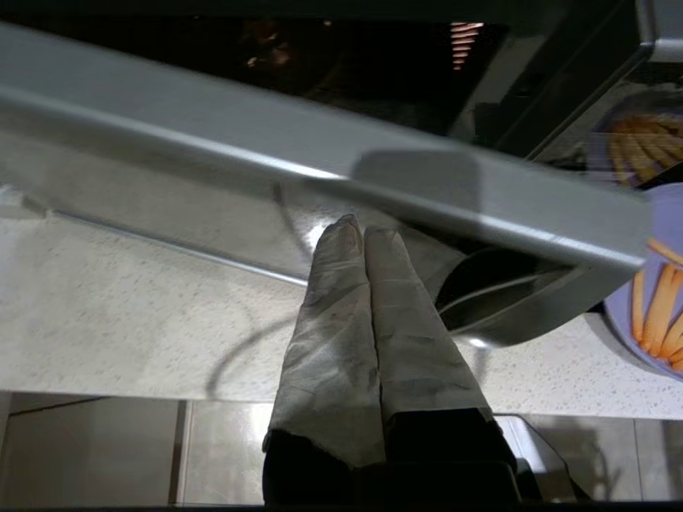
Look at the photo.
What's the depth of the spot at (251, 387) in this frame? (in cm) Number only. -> 42.1
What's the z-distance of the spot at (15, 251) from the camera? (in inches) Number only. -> 16.4
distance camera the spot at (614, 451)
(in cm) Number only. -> 122.3
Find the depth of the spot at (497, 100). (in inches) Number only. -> 11.5
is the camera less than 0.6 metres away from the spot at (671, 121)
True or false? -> true
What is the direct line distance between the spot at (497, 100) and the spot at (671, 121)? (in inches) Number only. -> 3.7
